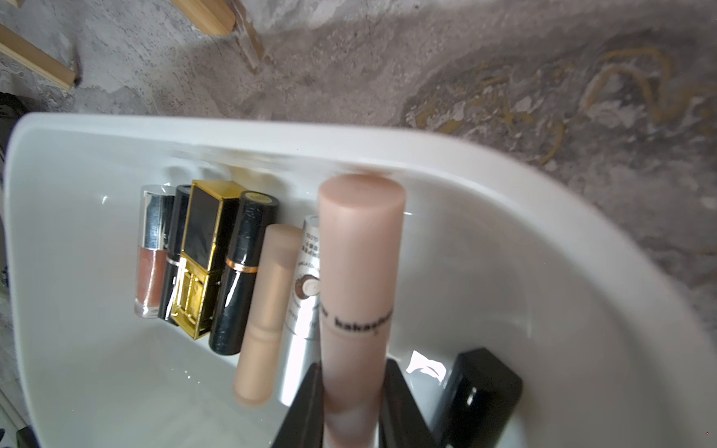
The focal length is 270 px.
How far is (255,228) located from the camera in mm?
119

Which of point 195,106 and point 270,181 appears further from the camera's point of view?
point 195,106

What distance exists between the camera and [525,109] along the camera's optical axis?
0.298ft

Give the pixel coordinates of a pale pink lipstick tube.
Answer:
(359, 278)

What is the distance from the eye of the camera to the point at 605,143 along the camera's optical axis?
0.083 metres

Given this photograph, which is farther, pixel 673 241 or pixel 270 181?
pixel 270 181

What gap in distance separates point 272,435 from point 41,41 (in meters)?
0.374

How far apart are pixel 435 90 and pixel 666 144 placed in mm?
68

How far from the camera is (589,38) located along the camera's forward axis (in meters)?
0.082

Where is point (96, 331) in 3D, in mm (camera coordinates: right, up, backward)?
(-152, -59, -155)

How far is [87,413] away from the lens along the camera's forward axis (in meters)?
0.148

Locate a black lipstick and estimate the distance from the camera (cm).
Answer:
[478,403], 8.4 cm

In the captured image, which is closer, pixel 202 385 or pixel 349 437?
pixel 349 437

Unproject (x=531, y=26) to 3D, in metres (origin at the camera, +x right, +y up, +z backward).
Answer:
(0.056, 0.060, -0.088)

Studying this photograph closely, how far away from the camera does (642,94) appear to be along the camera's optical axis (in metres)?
0.078

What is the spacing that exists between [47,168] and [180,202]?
5.4 cm

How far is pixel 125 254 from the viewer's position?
0.159 m

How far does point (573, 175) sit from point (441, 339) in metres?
0.069

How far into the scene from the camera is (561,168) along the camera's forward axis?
0.088 m
